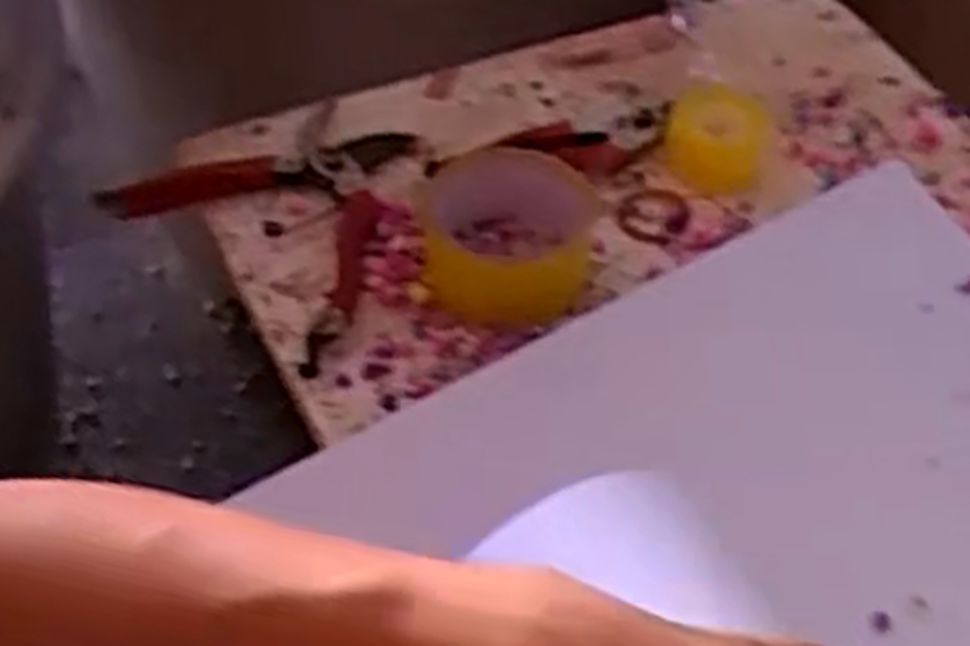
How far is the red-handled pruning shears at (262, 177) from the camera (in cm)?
75.7
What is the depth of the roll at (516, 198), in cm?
73.5
